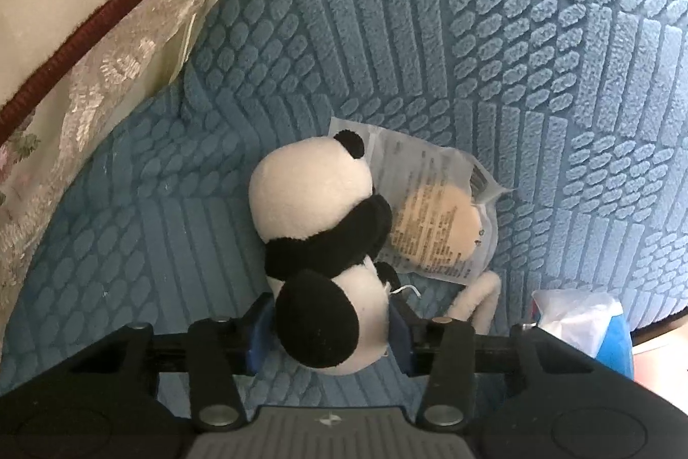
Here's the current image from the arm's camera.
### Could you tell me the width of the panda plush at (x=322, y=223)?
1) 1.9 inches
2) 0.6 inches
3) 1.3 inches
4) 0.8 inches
1

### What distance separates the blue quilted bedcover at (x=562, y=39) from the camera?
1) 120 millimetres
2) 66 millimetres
1

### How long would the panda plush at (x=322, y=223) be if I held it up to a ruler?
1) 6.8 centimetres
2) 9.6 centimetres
2

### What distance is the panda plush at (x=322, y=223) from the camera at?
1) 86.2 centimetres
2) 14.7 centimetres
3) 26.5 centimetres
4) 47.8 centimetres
2

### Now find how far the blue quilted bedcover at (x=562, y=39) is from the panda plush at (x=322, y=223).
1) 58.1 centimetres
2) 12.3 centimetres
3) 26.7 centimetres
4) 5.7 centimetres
2

